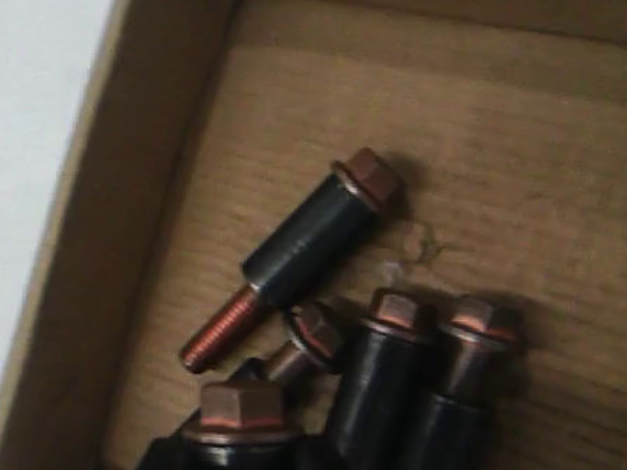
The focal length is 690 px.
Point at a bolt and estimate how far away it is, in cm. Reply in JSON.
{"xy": [342, 206], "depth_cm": 16.2}
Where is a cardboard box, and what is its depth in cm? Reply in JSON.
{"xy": [526, 108], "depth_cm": 16.2}
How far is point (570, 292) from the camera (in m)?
0.157
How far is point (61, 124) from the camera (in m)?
0.221
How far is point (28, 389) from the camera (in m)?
0.178
